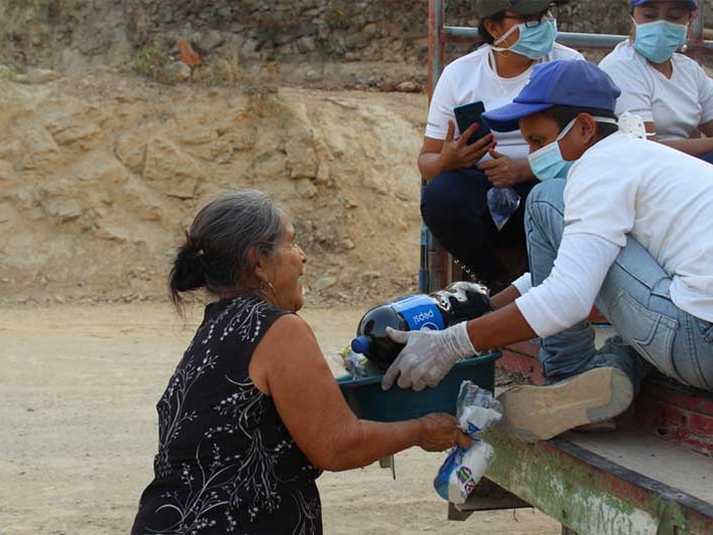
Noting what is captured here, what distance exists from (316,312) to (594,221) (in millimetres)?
7363

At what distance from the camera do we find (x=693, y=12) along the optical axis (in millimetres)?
4279

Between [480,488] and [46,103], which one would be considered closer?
[480,488]

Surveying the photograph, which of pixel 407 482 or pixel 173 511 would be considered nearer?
pixel 173 511

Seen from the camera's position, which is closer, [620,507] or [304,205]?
[620,507]

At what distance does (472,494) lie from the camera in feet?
13.5

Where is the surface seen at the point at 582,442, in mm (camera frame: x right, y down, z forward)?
(618, 478, 2860)

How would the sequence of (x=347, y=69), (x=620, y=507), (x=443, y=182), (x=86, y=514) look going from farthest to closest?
(x=347, y=69) > (x=86, y=514) > (x=443, y=182) > (x=620, y=507)

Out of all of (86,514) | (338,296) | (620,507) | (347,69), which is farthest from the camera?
(347,69)

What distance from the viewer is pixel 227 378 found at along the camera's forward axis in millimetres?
2679

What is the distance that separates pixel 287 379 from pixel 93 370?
5480mm

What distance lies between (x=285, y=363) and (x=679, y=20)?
2473 millimetres

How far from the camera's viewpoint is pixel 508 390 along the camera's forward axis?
9.58 feet

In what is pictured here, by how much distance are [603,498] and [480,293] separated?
879 mm

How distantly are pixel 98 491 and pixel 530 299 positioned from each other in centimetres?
326

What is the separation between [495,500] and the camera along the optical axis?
407cm

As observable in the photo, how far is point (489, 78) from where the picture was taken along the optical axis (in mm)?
4274

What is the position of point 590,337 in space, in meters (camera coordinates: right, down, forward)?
(0.68, 0.21, 3.06)

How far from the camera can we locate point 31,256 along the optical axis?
10.8 m

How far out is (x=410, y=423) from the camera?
9.16ft

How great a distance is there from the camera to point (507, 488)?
10.3ft

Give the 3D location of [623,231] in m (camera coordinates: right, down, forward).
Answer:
(0.71, -0.10, 2.77)

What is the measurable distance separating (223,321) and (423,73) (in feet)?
37.9
